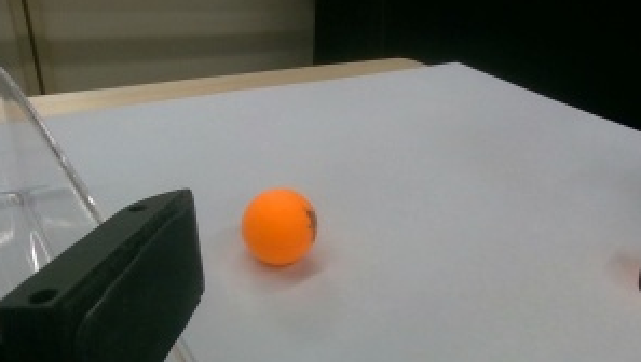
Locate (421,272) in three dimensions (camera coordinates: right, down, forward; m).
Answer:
(0.058, 0.052, 0.262)

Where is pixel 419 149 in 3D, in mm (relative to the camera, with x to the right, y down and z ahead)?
(88, -28, 405)

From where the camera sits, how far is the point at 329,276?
25.4 cm

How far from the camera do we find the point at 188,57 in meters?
1.649

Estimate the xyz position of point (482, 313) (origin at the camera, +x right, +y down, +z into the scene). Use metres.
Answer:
(0.085, 0.069, 0.237)

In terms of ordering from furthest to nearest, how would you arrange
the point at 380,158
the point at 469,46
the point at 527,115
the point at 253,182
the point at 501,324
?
1. the point at 469,46
2. the point at 527,115
3. the point at 380,158
4. the point at 253,182
5. the point at 501,324

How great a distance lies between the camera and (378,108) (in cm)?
48.1

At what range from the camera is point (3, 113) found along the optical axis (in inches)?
10.34

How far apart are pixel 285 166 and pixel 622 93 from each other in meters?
0.816

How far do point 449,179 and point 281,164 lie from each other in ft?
0.431

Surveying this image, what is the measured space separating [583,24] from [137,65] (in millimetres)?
1301

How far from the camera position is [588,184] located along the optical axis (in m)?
0.378

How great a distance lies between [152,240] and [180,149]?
0.299 metres

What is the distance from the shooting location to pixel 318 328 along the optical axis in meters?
0.222

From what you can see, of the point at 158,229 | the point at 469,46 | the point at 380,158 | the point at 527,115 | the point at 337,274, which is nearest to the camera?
the point at 158,229

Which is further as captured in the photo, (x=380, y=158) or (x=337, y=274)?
(x=380, y=158)

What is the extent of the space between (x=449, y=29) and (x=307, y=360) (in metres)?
1.171

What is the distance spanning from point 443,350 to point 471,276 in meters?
0.059

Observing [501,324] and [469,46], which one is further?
[469,46]

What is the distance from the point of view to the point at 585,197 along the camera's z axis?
358mm

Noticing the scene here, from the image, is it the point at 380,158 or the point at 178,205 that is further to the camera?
the point at 380,158

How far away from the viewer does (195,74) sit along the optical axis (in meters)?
1.689

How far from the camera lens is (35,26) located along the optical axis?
4.441 ft
